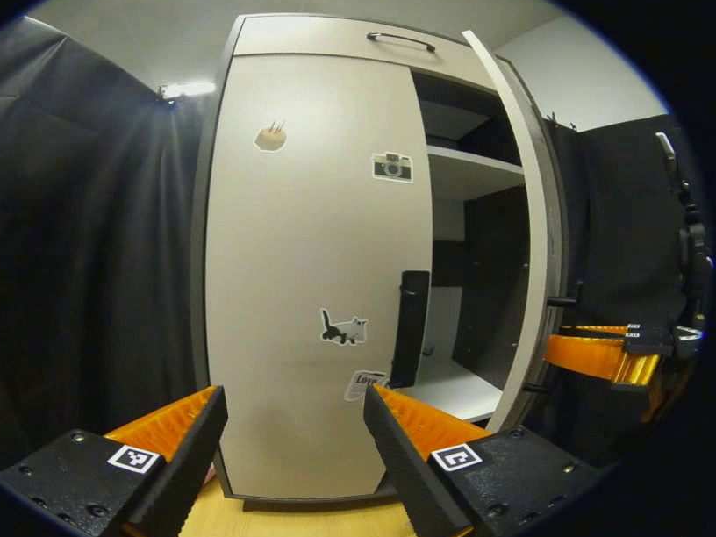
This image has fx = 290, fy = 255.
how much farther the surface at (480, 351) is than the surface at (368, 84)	263 millimetres
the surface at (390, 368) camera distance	322 millimetres
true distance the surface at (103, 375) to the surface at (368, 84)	987 millimetres
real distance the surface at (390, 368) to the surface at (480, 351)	339 millimetres
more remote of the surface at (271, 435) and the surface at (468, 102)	the surface at (468, 102)
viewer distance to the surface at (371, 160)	302 millimetres
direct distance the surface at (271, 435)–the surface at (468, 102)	697 millimetres
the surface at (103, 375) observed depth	496 millimetres
